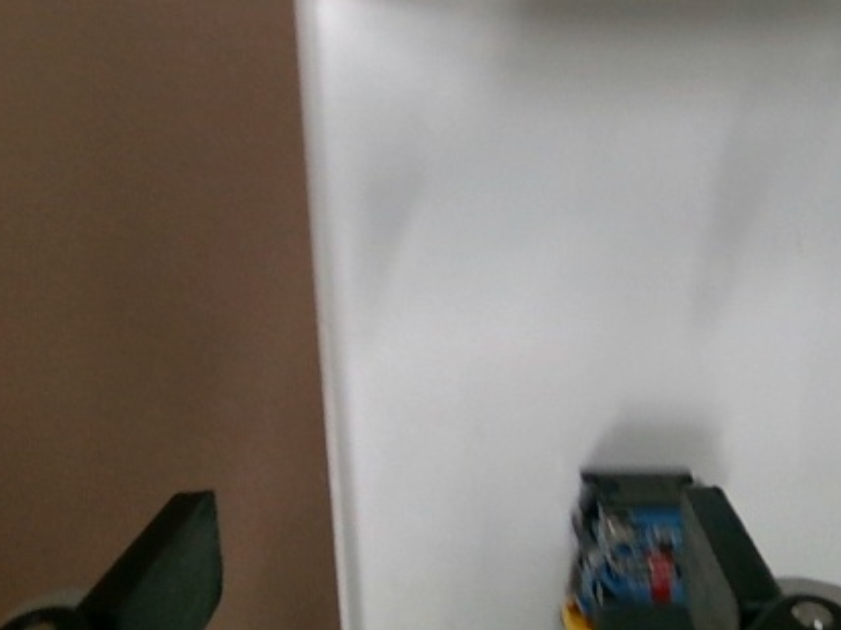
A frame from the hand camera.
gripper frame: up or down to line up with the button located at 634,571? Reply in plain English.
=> It's down.
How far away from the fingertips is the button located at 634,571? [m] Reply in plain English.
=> approx 0.081 meters
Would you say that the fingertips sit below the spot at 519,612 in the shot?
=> No.
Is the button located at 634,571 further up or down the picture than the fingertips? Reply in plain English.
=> The button located at 634,571 is further down in the picture.
